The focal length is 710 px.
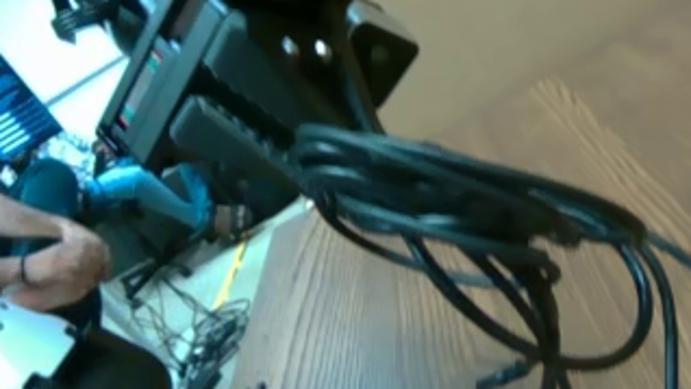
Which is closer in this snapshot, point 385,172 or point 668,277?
point 385,172

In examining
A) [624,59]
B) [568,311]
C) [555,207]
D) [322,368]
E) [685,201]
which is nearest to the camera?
[555,207]

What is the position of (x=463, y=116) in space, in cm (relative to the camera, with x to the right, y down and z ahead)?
(16.1, -10.4, 94.1)

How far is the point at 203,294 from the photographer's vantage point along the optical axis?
3356 mm

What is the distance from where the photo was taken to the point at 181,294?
3.470 meters

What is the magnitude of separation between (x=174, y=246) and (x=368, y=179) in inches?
150.22

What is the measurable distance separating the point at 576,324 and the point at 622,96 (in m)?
0.359

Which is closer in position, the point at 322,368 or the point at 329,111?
the point at 329,111

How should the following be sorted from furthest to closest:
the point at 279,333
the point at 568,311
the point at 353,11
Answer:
the point at 279,333 > the point at 568,311 > the point at 353,11

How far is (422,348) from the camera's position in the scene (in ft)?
1.788

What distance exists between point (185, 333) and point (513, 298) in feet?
9.776

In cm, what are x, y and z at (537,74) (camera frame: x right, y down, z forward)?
(25.5, -15.7, 91.6)

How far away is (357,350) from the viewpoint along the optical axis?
0.598 meters

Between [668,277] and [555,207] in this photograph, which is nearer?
[555,207]

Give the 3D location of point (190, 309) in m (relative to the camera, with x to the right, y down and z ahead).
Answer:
(-0.683, 0.521, 3.250)

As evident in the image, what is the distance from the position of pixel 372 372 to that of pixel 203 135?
0.349m

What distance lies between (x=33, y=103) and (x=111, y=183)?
3.297ft

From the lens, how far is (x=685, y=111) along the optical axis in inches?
24.67

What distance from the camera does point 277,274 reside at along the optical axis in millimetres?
841

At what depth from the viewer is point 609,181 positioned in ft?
1.961

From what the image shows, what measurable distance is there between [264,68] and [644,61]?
658 mm

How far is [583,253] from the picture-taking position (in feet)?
1.738

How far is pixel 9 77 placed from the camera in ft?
8.700
